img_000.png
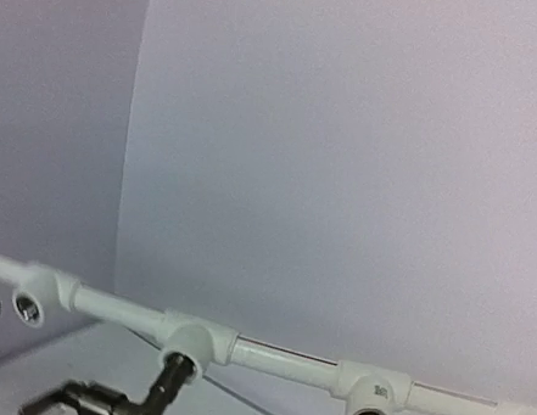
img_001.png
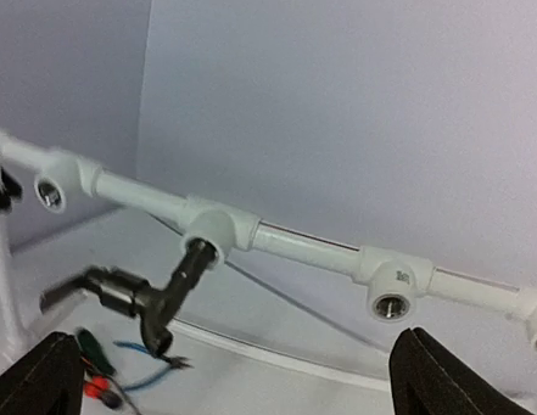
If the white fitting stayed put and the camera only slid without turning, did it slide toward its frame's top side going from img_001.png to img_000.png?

yes

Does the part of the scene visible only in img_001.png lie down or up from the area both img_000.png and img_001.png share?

down

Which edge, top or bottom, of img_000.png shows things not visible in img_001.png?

top

